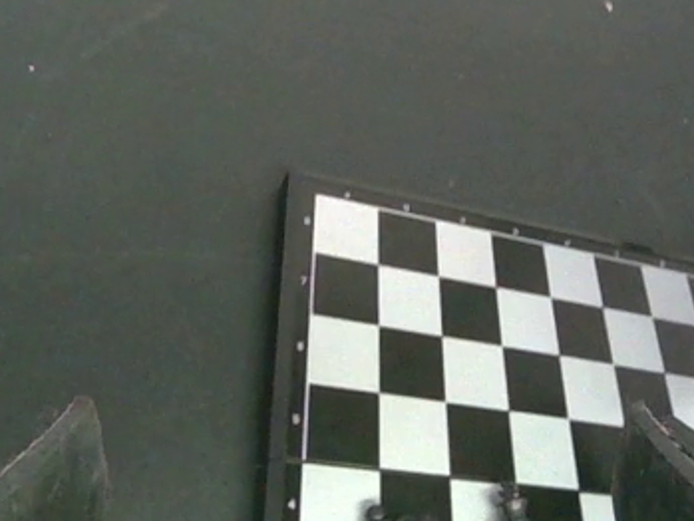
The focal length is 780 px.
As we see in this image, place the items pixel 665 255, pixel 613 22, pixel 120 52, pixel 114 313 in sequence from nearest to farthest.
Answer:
1. pixel 114 313
2. pixel 120 52
3. pixel 665 255
4. pixel 613 22

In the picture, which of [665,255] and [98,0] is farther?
[665,255]

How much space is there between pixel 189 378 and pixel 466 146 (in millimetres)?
216

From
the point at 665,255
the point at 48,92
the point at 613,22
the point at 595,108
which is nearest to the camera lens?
the point at 48,92

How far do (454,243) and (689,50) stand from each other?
0.331 meters

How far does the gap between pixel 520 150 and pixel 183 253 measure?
0.720ft

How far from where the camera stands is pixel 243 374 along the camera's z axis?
340 mm

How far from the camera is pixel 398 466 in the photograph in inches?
12.93

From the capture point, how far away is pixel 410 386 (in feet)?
1.139

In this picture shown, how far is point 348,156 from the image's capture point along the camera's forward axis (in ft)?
1.374

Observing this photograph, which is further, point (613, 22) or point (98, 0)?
point (613, 22)

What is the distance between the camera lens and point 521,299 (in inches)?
15.42

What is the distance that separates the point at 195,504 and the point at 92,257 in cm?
11.3

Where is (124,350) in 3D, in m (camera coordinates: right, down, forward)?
(-0.092, 0.037, 0.327)

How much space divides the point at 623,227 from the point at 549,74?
120 millimetres

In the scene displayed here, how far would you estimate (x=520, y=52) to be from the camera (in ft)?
1.691

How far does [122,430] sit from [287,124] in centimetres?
18.1

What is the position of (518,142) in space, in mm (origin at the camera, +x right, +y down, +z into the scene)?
(105, -73, 471)

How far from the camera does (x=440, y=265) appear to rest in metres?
0.385

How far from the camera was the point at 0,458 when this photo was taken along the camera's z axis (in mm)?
293

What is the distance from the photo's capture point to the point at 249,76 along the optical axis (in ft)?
1.383

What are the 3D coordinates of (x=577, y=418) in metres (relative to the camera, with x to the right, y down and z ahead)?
(0.108, 0.073, 0.369)

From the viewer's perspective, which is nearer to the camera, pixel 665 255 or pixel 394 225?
pixel 394 225
